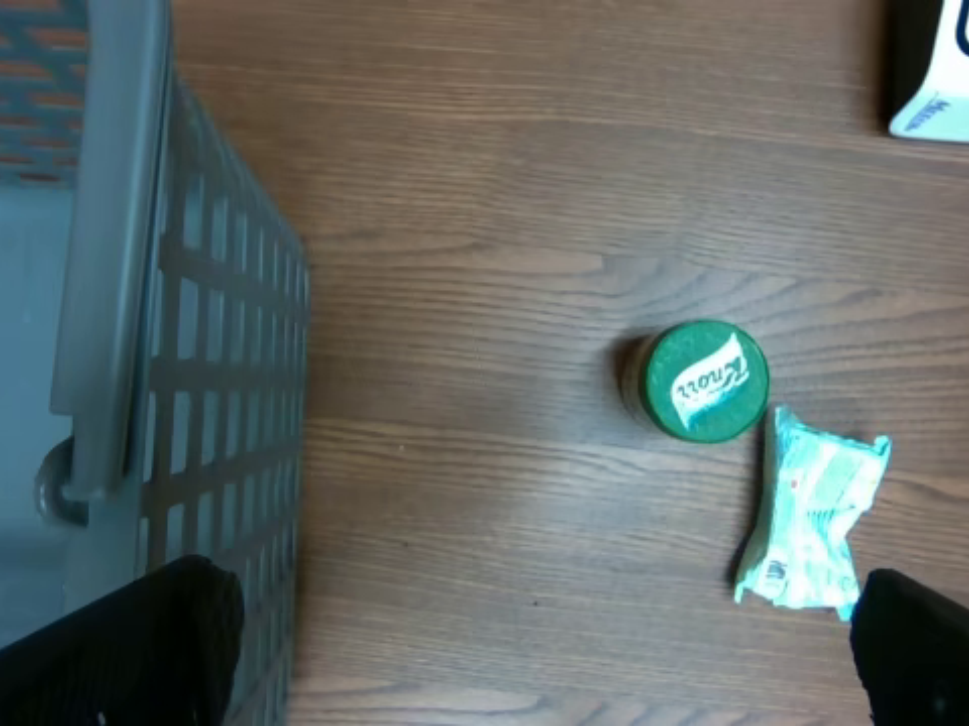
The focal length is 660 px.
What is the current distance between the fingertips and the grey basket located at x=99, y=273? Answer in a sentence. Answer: The distance separating the grey basket located at x=99, y=273 from the fingertips is 12.5 centimeters.
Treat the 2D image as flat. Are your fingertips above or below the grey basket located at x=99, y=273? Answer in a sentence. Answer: The fingertips appear below the grey basket located at x=99, y=273 in the 2D image.
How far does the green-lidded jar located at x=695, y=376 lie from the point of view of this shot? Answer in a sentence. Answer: Relative to the camera, the green-lidded jar located at x=695, y=376 sits at a depth of 33.6 centimeters.
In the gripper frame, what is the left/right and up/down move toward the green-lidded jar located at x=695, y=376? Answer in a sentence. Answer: The sideways and vertical offset from the gripper's axis to the green-lidded jar located at x=695, y=376 is 8.0 centimeters right and 8.1 centimeters down.
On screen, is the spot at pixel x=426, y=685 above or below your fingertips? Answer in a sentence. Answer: The spot at pixel x=426, y=685 appears below the fingertips in the image.
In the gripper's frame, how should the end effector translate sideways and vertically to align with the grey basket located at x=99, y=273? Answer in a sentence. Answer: The in-plane displacement from the gripper axis to the grey basket located at x=99, y=273 amounts to 9.9 centimeters left and 2.6 centimeters up.
